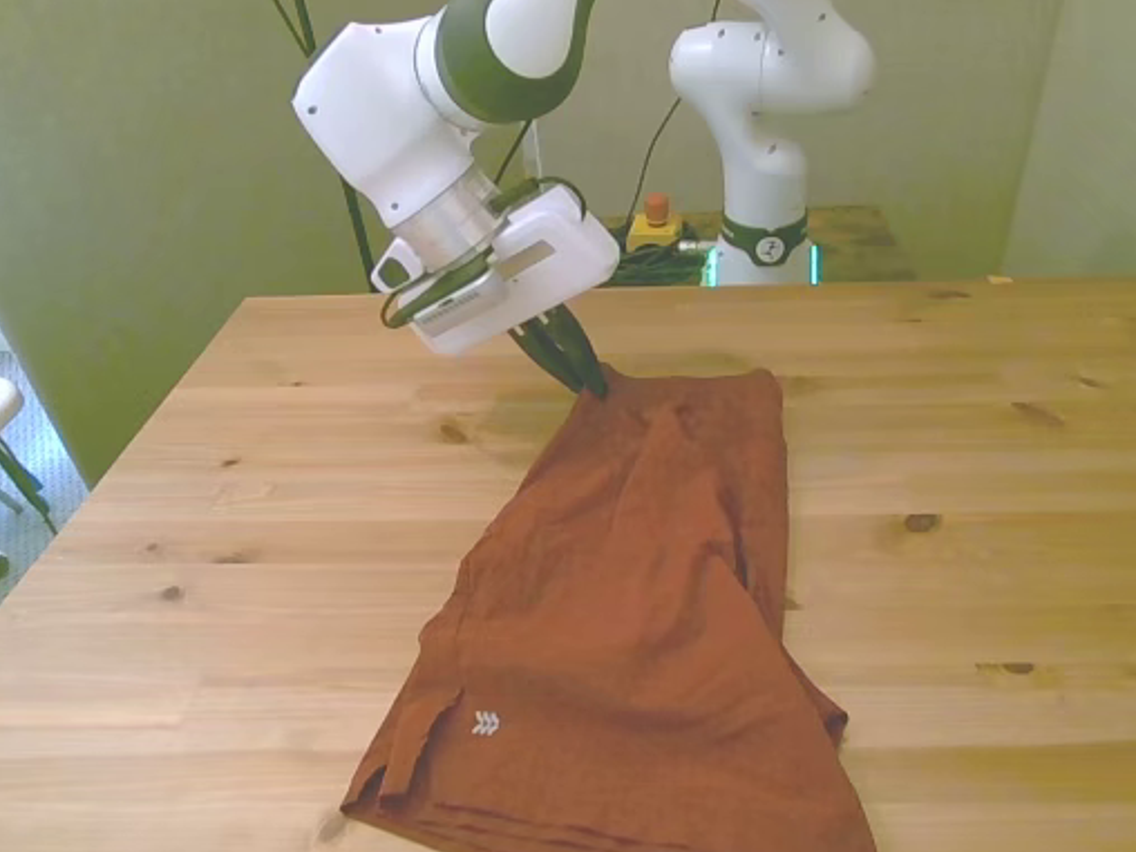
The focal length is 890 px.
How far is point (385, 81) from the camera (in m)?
0.632
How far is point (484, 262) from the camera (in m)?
0.689
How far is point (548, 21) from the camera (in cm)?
59.4
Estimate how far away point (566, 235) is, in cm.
66.2
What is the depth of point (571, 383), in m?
0.765
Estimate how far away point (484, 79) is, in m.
0.587
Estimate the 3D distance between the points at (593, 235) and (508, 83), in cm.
13.4
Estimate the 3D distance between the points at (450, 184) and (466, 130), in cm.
4.6
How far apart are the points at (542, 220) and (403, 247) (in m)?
0.113
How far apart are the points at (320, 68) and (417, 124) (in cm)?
7.3
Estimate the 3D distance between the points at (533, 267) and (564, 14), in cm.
18.7
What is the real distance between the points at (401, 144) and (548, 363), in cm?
22.1
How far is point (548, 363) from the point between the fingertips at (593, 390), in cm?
4.9
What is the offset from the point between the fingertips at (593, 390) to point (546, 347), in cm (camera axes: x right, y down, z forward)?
-3.8, -3.7, -2.8
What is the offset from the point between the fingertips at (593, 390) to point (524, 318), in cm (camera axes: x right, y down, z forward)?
-5.6, -6.1, -3.9
